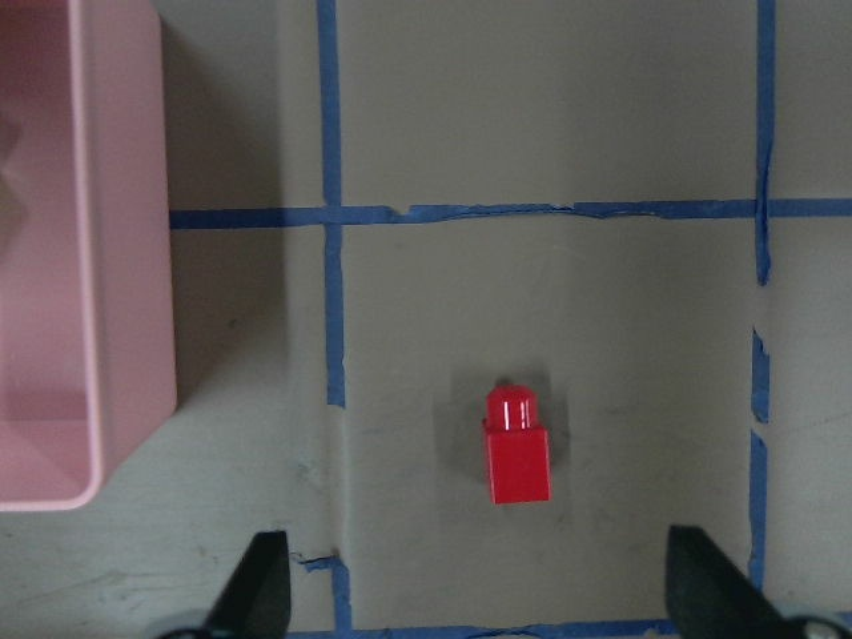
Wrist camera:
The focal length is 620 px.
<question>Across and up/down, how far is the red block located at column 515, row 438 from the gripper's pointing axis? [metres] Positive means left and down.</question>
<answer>[-0.03, 0.02]</answer>
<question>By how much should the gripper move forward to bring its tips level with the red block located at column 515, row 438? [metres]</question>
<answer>0.15</answer>
